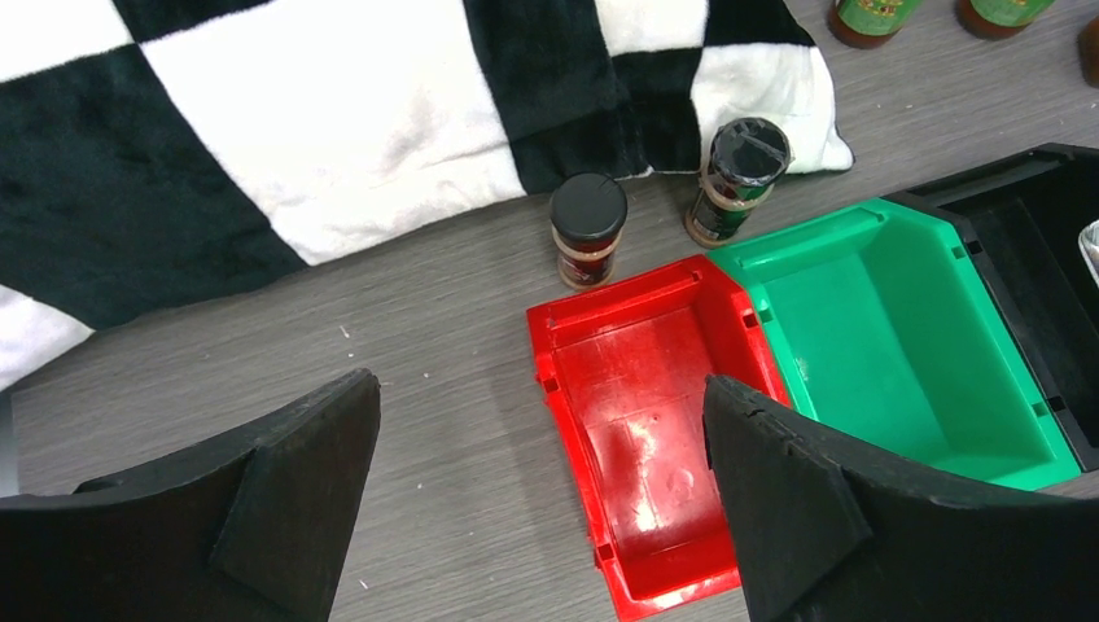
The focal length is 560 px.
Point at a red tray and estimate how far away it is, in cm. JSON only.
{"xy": [631, 340], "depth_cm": 37.9}
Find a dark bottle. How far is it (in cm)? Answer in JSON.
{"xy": [749, 148], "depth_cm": 29.3}
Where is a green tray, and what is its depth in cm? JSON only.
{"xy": [902, 368], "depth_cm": 36.4}
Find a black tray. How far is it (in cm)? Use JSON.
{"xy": [1016, 204], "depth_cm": 38.5}
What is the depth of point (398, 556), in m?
0.359
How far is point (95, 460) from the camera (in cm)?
38.4
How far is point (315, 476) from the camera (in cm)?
10.7
